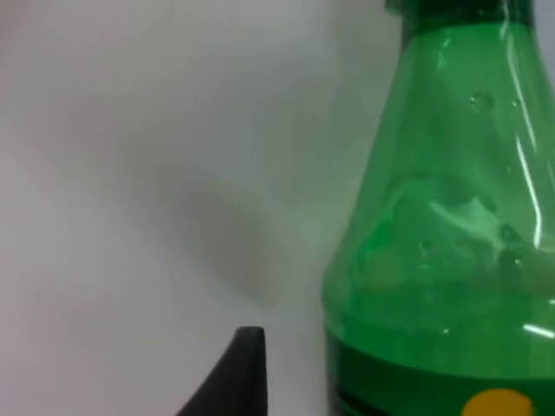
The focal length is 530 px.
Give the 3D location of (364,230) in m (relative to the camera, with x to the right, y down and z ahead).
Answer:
(0.023, 0.004, 0.147)

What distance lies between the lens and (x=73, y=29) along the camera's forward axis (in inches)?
5.70

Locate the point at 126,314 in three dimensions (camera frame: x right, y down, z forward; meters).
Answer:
(-0.043, 0.027, 0.150)

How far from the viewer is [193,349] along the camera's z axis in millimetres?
150

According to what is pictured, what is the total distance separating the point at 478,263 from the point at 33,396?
0.421 feet

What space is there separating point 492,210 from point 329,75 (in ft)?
0.187

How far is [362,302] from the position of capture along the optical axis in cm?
14.4

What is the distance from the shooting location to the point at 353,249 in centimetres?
14.7

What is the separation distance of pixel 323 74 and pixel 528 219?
0.067 m

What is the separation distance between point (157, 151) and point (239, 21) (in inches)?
1.64

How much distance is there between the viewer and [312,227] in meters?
0.148

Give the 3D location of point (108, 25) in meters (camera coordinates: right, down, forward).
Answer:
(-0.046, -0.052, 0.145)

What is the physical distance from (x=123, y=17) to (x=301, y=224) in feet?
0.241

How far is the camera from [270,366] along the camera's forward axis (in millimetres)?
151

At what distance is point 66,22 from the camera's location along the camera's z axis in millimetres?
145

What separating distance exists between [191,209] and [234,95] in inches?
1.32

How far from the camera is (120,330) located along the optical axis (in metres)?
0.150

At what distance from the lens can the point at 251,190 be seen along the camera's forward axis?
0.147m
